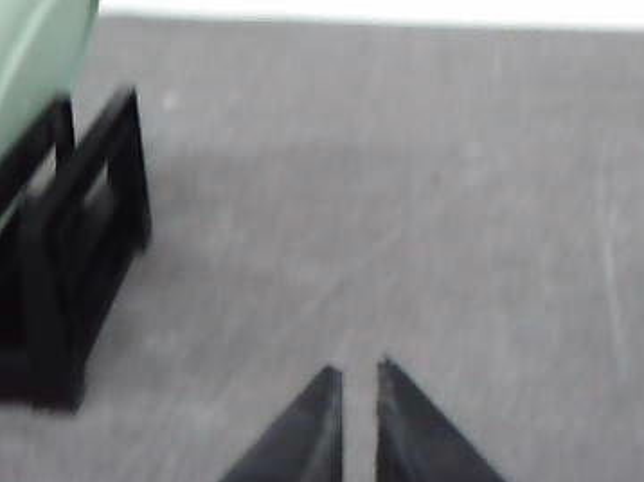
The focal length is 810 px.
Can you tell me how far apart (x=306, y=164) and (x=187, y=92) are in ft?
0.439

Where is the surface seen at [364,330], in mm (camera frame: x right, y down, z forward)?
(18, 38, 347)

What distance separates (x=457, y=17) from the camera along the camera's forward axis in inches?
27.83

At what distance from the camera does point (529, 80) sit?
595mm

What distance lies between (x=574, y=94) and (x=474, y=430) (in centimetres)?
34.7

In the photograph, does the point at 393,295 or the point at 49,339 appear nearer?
the point at 49,339

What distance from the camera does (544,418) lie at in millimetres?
305

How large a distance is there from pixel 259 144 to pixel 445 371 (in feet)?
0.731

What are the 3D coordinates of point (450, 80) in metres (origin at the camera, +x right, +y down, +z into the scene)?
(0.095, -0.119, 0.593)

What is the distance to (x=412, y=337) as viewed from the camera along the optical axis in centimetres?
34.4

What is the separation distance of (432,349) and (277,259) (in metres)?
0.094

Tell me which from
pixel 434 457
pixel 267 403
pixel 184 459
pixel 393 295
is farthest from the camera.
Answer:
pixel 393 295

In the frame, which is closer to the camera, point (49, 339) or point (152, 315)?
point (49, 339)

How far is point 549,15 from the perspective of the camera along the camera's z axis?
702 millimetres

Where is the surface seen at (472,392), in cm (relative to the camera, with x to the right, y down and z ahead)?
(5.8, 5.9, 31.6)

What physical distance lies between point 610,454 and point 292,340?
0.130 metres

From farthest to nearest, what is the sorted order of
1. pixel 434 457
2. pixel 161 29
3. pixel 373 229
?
pixel 161 29 → pixel 373 229 → pixel 434 457

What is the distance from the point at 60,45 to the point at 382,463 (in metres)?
0.251

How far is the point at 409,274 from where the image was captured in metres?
0.383

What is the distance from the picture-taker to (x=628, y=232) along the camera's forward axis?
41.7 cm

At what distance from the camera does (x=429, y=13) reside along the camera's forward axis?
0.706 m

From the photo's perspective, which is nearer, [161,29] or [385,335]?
[385,335]

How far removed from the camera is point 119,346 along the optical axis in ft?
1.109
